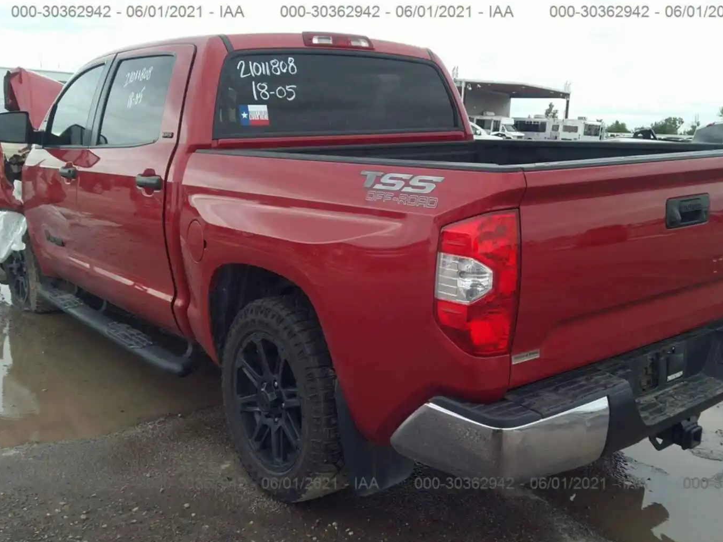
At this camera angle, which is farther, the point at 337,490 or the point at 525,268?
the point at 337,490

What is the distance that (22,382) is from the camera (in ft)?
15.1

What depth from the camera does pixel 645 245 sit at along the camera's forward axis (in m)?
2.47

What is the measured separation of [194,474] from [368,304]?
1.56 m

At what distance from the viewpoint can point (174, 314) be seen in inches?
146

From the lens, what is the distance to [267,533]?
9.66 ft

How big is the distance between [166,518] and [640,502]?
2059 millimetres

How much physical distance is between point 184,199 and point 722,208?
2.31 m

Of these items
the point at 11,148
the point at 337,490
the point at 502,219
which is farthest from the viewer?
the point at 11,148

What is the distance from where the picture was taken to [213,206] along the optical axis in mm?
3188

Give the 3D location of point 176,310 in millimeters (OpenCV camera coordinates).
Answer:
(-917, 199, 3676)

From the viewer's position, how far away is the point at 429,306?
2.23m

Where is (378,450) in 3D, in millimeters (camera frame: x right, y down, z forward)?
(63, 672, 2717)

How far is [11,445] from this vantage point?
3749mm

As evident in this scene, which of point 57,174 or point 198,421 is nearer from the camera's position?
point 198,421

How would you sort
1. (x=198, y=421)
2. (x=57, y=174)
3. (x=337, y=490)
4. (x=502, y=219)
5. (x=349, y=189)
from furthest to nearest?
1. (x=57, y=174)
2. (x=198, y=421)
3. (x=337, y=490)
4. (x=349, y=189)
5. (x=502, y=219)

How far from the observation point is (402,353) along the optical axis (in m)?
2.35

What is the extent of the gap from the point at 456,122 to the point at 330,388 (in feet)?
7.63

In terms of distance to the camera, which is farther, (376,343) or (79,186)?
(79,186)

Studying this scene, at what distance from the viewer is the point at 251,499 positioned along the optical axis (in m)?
3.21

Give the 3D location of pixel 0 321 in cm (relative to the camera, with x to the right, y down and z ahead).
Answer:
(-281, 40, 586)

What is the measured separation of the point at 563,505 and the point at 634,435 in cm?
86

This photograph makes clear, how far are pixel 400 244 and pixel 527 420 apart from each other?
26.1 inches
